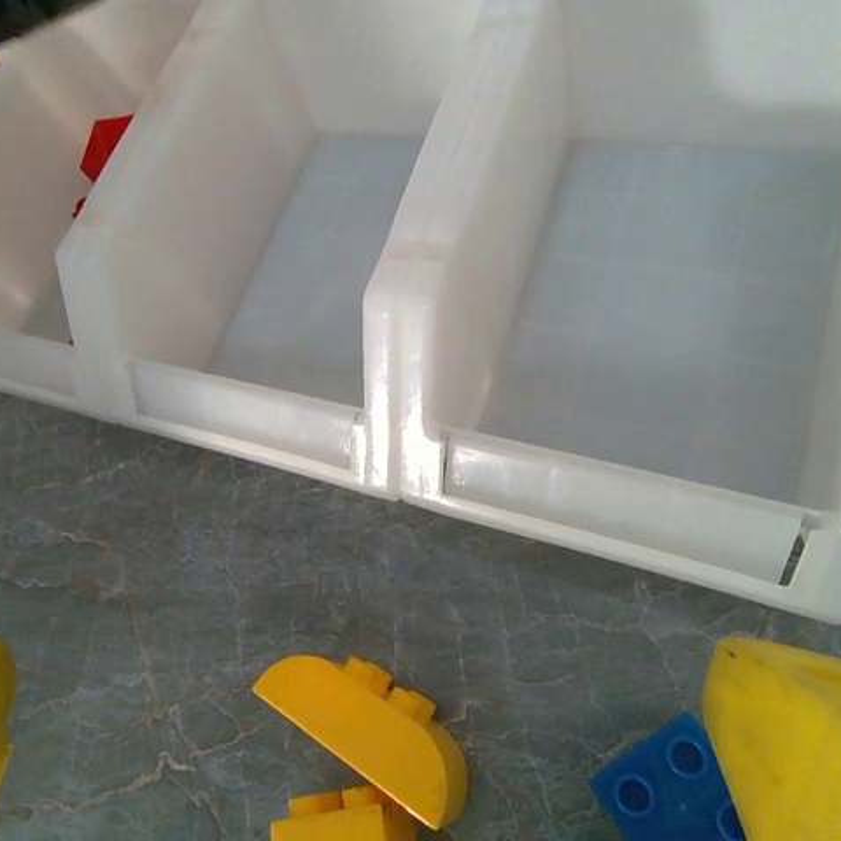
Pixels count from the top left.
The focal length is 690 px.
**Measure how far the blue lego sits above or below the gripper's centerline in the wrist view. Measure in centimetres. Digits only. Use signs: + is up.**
-8.4

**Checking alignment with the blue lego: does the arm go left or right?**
right

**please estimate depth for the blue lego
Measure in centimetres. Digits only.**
16.7

